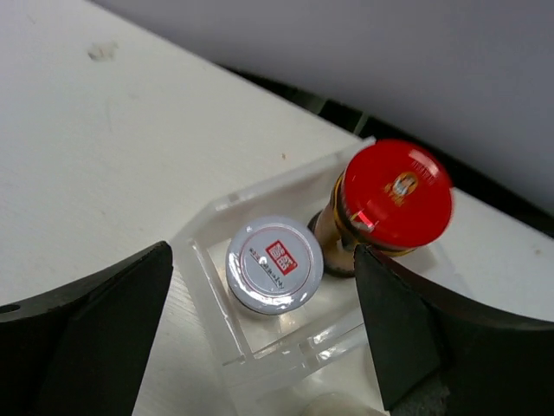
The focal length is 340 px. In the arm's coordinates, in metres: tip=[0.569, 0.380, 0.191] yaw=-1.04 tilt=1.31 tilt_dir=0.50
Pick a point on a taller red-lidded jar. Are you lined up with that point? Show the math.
Taller red-lidded jar: pixel (394, 195)
Where the gripper would land, going straight down: (256, 281)
Gap right in the image: about 0.074 m
Gap up in the image: about 0.041 m
Image right, in the arm's axes = (cos(yaw), sin(yaw)) = (cos(-1.04), sin(-1.04)) = (0.506, -0.862)
Image up, in the arm's axes = (-sin(yaw), cos(yaw)) = (0.862, 0.506)
Move = gap right * image right + gap up * image up = 0.074 * (0.506, -0.862) + 0.041 * (0.862, 0.506) = (0.073, -0.043) m
New position = tip + move = (0.569, 0.380) + (0.073, -0.043) = (0.642, 0.337) m
Length of the move = sqrt(0.073^2 + (-0.043)^2) = 0.085 m
Lined up (within 0.02 m)? 0.085 >= 0.02, so no
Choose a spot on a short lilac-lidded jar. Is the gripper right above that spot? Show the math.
Short lilac-lidded jar: pixel (273, 264)
Where the gripper would land, going straight down: (256, 281)
Gap right in the image: about 0.011 m
Gap up in the image: about 0.011 m
Image right, in the arm's axes = (cos(yaw), sin(yaw)) = (cos(-1.04), sin(-1.04)) = (0.506, -0.862)
Image up, in the arm's axes = (-sin(yaw), cos(yaw)) = (0.862, 0.506)
Move = gap right * image right + gap up * image up = 0.011 * (0.506, -0.862) + 0.011 * (0.862, 0.506) = (0.015, -0.004) m
New position = tip + move = (0.569, 0.380) + (0.015, -0.004) = (0.584, 0.376) m
Length of the move = sqrt(0.015^2 + (-0.004)^2) = 0.016 m
Lined up (within 0.02 m)? 0.016 < 0.02, so yes
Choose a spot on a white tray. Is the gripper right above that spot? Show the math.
White tray: pixel (204, 227)
Where the gripper would land, going straight down: (256, 281)
Gap right in the image: about -0.037 m
Gap up in the image: about 0.045 m
Image right, in the arm's axes = (cos(yaw), sin(yaw)) = (cos(-1.04), sin(-1.04)) = (0.506, -0.862)
Image up, in the arm's axes = (-sin(yaw), cos(yaw)) = (0.862, 0.506)
Move = gap right * image right + gap up * image up = -0.037 * (0.506, -0.862) + 0.045 * (0.862, 0.506) = (0.020, 0.055) m
New position = tip + move = (0.569, 0.380) + (0.020, 0.055) = (0.589, 0.435) m
Length of the move = sqrt(0.020^2 + 0.055^2) = 0.059 m
Lined up (within 0.02 m)? 0.059 >= 0.02, so no
